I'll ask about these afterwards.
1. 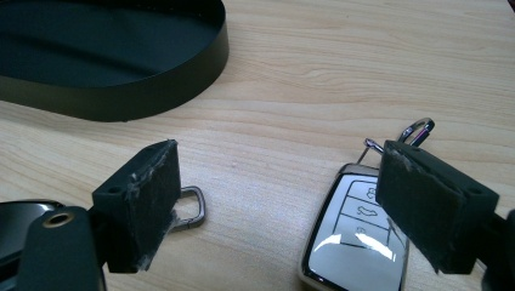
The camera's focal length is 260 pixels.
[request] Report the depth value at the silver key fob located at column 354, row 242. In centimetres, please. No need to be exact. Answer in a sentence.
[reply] The depth at the silver key fob located at column 354, row 242 is 11 centimetres.
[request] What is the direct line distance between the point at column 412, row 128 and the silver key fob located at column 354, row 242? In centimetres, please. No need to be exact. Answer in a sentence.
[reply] Measured point to point, the point at column 412, row 128 and the silver key fob located at column 354, row 242 are 9 centimetres apart.
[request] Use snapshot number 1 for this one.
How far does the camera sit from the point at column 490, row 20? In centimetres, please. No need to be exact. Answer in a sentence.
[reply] Along the camera's viewing axis, the point at column 490, row 20 is 25 centimetres out.
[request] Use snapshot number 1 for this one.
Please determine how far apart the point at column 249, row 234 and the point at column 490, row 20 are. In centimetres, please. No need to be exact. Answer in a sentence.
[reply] Measured in 3D, the distance from the point at column 249, row 234 to the point at column 490, row 20 is 30 centimetres.
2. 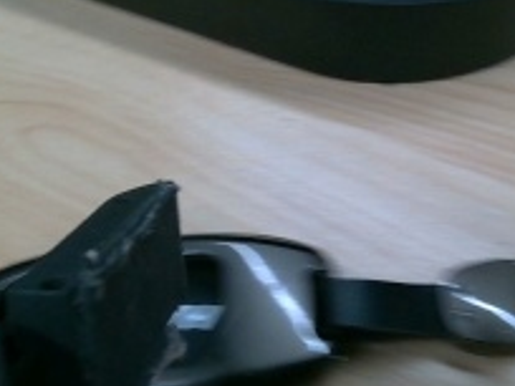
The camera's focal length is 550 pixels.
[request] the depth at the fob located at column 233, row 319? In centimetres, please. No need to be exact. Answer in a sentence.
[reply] The camera sees the fob located at column 233, row 319 at a depth of 12 centimetres.
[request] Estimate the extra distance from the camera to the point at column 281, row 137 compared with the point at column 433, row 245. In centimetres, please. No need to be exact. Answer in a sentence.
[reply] The front-to-back separation from the point at column 433, row 245 back to the point at column 281, row 137 is 3 centimetres.
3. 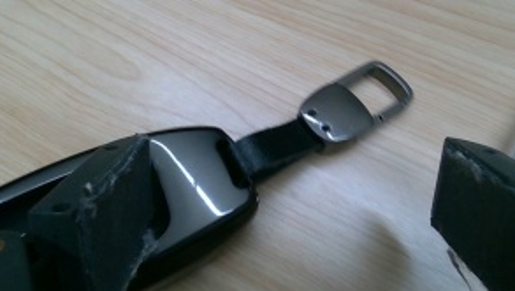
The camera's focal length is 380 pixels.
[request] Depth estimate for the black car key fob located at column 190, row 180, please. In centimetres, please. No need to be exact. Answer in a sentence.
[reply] The distance between the lens and the black car key fob located at column 190, row 180 is 9 centimetres.
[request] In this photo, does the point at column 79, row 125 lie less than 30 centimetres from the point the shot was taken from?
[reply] Yes.
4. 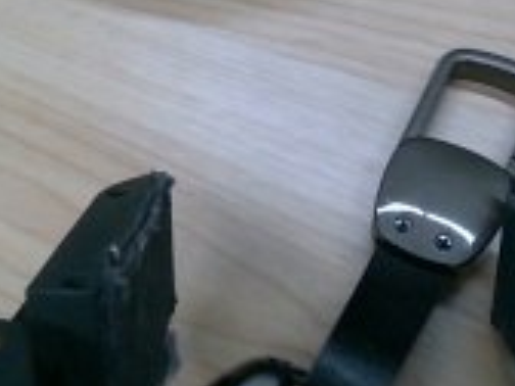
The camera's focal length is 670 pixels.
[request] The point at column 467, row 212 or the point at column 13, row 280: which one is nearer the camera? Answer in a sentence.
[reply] Of the point at column 467, row 212 and the point at column 13, row 280, the camera is closer to the point at column 467, row 212.
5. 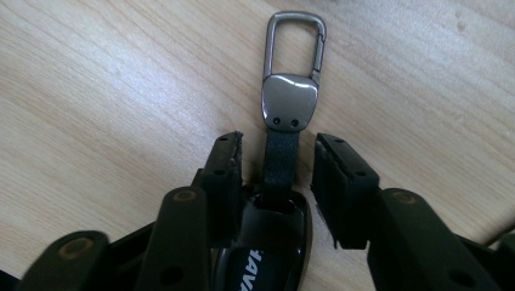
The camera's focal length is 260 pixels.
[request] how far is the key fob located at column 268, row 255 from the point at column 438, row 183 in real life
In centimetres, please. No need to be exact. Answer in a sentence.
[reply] The Euclidean distance from the point at column 438, row 183 to the key fob located at column 268, row 255 measures 8 centimetres.
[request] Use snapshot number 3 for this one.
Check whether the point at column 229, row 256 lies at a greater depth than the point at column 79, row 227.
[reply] Yes.
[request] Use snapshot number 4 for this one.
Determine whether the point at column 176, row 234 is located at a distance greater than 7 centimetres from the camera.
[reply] Yes.
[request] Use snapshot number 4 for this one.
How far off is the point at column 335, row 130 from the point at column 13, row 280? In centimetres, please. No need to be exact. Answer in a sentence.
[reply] The distance separating the point at column 13, row 280 and the point at column 335, row 130 is roughly 6 centimetres.
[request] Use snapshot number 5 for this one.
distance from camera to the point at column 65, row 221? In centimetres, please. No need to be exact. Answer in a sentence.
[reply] The z-distance from the camera to the point at column 65, row 221 is 13 centimetres.
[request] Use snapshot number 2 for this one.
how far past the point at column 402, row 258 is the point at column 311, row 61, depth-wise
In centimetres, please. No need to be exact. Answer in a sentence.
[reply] How much farther the point at column 311, row 61 is than the point at column 402, row 258 from the camera: 3 centimetres.
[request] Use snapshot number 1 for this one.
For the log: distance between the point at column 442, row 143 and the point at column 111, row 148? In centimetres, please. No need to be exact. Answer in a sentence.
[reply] Going straight from the point at column 442, row 143 to the point at column 111, row 148 covers 21 centimetres.
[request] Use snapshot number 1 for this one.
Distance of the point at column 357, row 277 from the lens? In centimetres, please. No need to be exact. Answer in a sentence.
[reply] The depth at the point at column 357, row 277 is 10 centimetres.
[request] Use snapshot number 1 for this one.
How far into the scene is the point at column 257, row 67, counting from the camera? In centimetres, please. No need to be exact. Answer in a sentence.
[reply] Along the camera's viewing axis, the point at column 257, row 67 is 21 centimetres out.
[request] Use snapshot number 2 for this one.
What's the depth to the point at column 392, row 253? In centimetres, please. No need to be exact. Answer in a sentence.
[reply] Relative to the camera, the point at column 392, row 253 sits at a depth of 14 centimetres.
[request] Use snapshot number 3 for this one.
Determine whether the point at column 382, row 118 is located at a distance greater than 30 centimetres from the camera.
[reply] No.
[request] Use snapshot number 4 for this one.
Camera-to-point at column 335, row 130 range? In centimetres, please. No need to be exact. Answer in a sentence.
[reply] The camera sees the point at column 335, row 130 at a depth of 12 centimetres.
